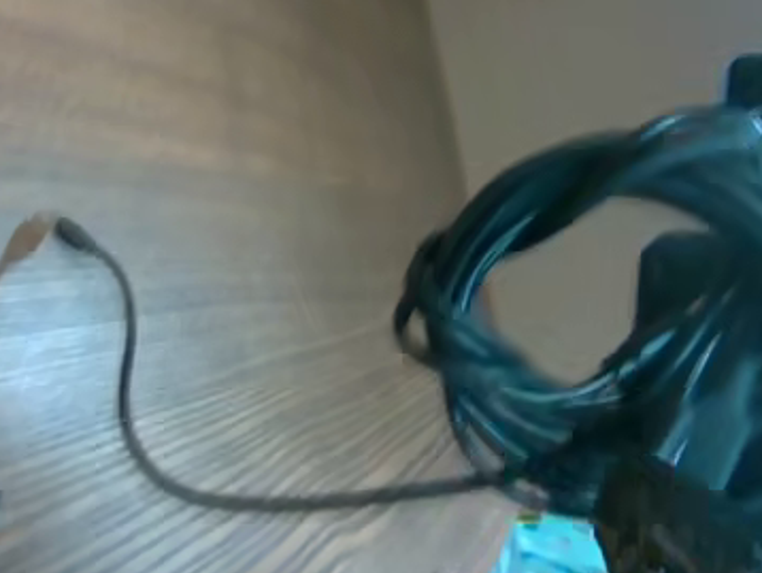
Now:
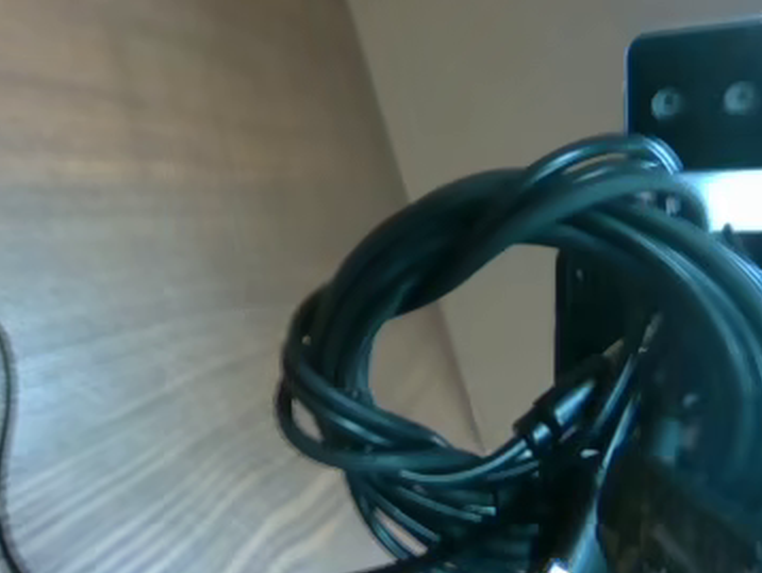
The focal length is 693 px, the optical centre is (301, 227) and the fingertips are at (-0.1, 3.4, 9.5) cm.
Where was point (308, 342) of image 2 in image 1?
[432, 267]
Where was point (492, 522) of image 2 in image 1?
[571, 447]
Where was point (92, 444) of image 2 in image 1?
[184, 403]
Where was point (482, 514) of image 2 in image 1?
[562, 438]
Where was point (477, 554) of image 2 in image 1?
[555, 474]
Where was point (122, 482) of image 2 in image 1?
[207, 442]
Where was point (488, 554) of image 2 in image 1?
[565, 475]
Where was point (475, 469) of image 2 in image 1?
[564, 394]
